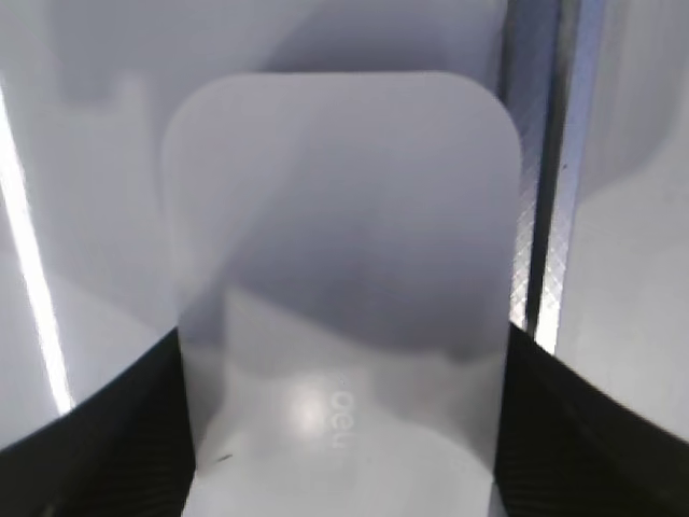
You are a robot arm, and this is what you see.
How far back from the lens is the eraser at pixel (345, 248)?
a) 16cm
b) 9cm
b
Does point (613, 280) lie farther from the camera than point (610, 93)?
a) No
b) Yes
b
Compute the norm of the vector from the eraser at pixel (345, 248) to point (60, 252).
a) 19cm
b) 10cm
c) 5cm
b
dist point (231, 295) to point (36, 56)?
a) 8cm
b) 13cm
a
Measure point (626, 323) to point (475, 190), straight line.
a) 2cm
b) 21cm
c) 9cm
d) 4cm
c
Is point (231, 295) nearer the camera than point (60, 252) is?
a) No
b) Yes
b
